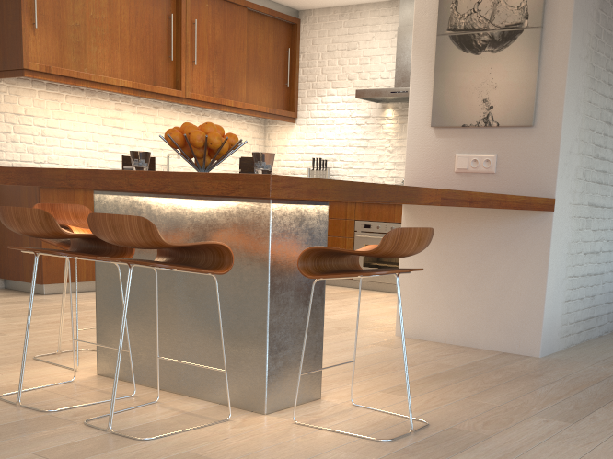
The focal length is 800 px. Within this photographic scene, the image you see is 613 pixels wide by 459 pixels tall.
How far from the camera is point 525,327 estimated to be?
15.2 feet

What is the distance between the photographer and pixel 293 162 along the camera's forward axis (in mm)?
9174

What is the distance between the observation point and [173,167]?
27.3 feet

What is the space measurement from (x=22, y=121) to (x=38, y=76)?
0.56m

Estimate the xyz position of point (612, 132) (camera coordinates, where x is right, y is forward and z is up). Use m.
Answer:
(1.98, 5.26, 0.62)

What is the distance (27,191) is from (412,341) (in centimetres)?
337

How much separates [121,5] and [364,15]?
2.53 meters

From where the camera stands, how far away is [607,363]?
14.7 ft

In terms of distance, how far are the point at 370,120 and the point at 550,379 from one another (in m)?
4.96

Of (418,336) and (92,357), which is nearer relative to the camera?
(92,357)

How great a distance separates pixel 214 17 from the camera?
26.6 feet

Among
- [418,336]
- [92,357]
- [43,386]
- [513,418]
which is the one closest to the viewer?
[513,418]

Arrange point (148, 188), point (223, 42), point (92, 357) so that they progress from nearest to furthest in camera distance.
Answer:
1. point (148, 188)
2. point (92, 357)
3. point (223, 42)

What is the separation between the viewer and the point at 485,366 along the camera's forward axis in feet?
14.0

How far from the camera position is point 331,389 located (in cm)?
361

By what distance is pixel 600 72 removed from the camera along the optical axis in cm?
496

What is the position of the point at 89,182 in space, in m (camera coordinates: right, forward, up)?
(-0.80, 3.09, 0.16)

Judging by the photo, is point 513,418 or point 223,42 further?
point 223,42

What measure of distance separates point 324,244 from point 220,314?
1.96 feet

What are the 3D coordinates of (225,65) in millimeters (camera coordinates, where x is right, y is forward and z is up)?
(-770, 8257, 1556)

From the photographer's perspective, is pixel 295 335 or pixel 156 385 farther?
pixel 156 385

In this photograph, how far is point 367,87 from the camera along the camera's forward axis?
8578 millimetres

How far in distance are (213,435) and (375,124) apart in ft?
19.9
